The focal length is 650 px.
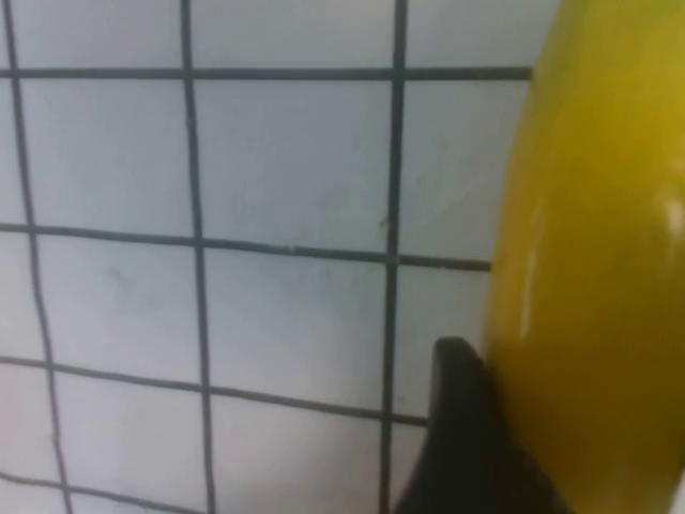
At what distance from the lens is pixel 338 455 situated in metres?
0.20

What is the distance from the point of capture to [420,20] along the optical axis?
0.16 meters

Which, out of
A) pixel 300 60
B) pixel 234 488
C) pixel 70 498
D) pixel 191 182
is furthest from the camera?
pixel 70 498

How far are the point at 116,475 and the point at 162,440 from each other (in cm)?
2.6

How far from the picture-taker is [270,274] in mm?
188

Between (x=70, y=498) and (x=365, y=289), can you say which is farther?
(x=70, y=498)

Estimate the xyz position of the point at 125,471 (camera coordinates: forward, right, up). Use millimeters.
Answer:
(225, -74, -69)

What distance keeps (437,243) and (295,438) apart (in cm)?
7.7

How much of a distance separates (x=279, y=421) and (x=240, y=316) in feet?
0.12

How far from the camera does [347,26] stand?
0.16 meters

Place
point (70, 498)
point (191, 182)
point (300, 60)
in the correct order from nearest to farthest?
point (300, 60) → point (191, 182) → point (70, 498)

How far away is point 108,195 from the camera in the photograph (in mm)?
196

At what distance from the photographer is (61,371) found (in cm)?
22.1

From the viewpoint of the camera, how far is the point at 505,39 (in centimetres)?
15.2

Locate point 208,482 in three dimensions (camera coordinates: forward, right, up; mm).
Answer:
(216, -44, -70)

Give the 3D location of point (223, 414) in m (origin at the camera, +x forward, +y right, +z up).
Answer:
(0.207, -0.037, -0.046)

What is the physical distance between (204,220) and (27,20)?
75 mm

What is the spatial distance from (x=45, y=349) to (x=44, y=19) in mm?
104

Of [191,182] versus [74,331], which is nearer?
[191,182]

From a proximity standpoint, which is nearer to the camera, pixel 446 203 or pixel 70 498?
pixel 446 203

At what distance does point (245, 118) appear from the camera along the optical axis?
17.6cm

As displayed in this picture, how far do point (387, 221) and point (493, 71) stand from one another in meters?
0.04

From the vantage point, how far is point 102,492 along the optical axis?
0.758 ft
